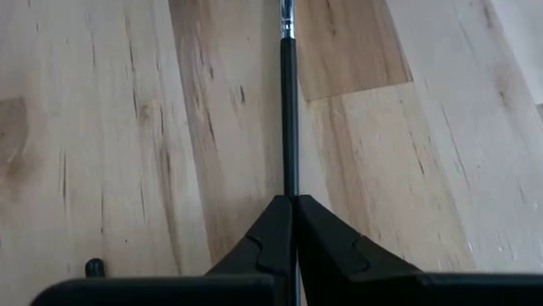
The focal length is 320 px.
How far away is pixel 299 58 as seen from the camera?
11.7cm

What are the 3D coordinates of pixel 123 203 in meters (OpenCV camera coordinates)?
(-0.048, 0.016, 0.103)

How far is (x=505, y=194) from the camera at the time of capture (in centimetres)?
11.2

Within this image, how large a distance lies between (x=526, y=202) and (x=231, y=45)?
11.7 centimetres

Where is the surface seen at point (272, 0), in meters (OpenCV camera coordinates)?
(0.000, -0.057, 0.121)

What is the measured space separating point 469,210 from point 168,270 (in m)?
0.101

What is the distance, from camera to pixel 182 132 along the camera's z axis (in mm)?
109

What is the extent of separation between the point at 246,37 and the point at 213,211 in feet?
0.207

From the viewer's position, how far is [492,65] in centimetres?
12.1

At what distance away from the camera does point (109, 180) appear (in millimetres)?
104

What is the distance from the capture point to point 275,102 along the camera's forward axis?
0.113 m

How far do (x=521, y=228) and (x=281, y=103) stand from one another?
0.092 m

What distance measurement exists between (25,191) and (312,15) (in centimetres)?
11.6

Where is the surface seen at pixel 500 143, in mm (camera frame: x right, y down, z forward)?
(82, -3, 116)

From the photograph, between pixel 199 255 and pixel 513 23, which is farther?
pixel 513 23

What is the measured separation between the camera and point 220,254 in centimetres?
10.2

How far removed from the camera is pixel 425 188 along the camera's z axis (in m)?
0.111

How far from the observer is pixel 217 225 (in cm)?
10.4

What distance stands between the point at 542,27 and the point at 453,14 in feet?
0.116
